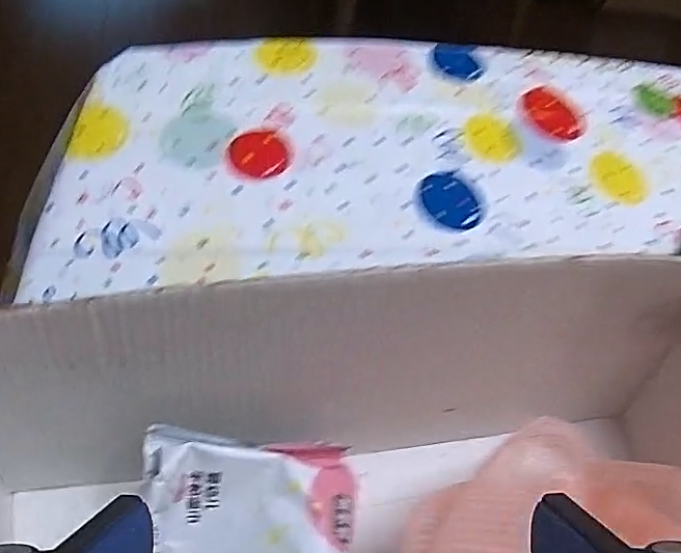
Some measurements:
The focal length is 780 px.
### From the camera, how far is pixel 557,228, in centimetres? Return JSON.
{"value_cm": 42.5}

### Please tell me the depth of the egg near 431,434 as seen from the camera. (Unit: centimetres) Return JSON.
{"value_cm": null}

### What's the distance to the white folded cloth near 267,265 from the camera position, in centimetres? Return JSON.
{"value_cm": null}

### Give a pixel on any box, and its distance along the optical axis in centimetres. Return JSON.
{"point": [331, 347], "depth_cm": 26.0}

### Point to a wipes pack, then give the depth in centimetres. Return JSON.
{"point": [238, 525], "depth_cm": 25.5}

